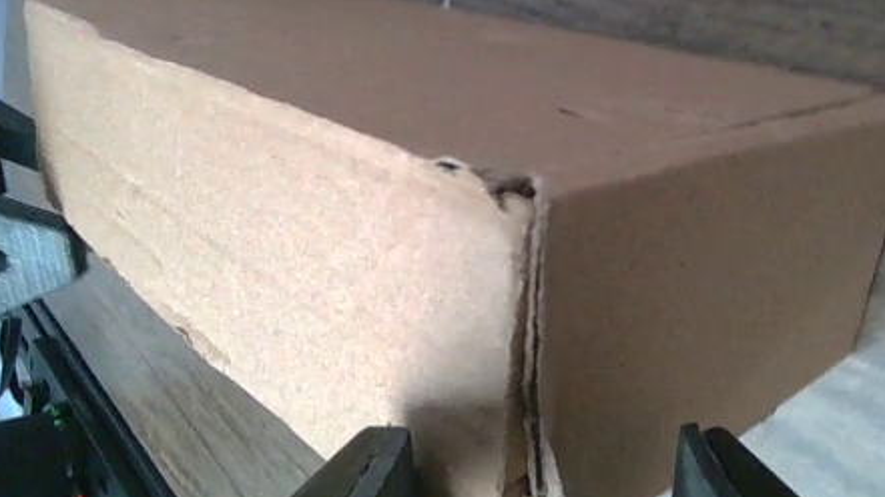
Find the gripper-frame vertical offset from the pointing axis to the paper box @ (538, 249). Give it in mm. Reply in plain English.
Answer:
On the wrist cam picture, the paper box @ (538, 249) is away from where the fingers aim, vertically, by 35 mm up.
Find the distance between the paper box @ (538, 249) and the camera. Give it in mm. Reply in plain English.
Answer:
Looking through the camera, the paper box @ (538, 249) is about 74 mm away.
